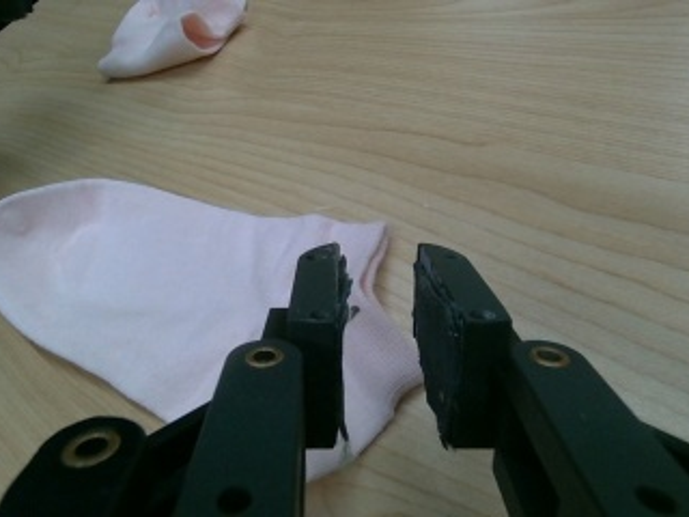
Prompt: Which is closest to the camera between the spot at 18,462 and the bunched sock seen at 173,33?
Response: spot at 18,462

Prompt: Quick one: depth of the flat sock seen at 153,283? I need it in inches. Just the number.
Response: 7.3

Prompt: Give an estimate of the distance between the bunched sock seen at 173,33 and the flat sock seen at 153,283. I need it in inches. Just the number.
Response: 6.2

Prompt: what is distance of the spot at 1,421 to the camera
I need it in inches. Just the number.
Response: 6.8

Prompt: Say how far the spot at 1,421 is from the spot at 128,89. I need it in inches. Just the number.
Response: 7.9

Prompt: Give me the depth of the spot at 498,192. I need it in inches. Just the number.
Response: 6.4

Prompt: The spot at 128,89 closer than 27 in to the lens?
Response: yes

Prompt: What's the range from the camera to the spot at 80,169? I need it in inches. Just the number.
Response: 9.9

